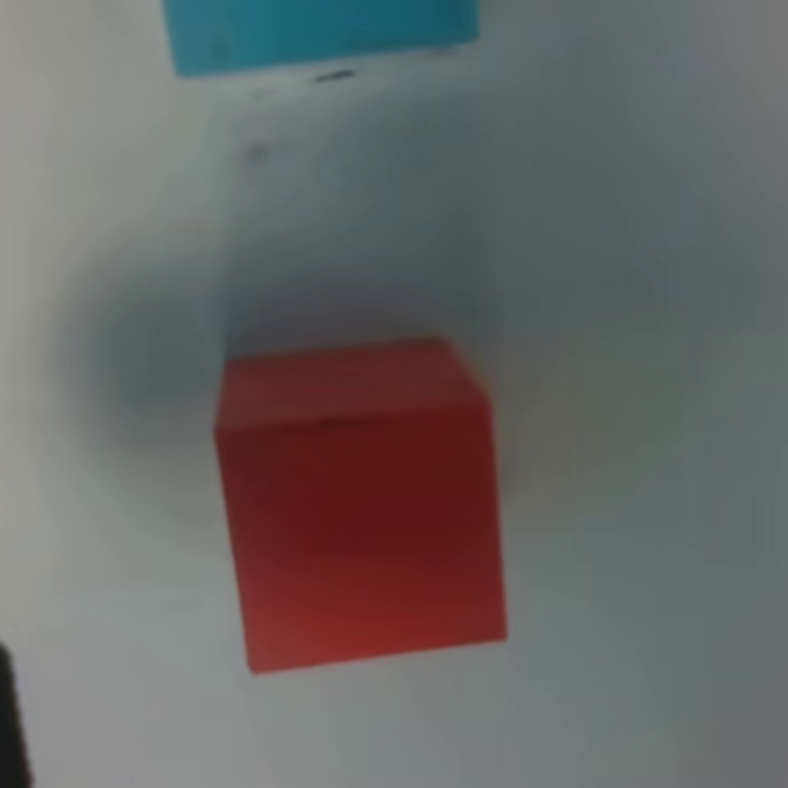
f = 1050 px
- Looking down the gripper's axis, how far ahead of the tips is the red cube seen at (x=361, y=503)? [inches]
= 1.5
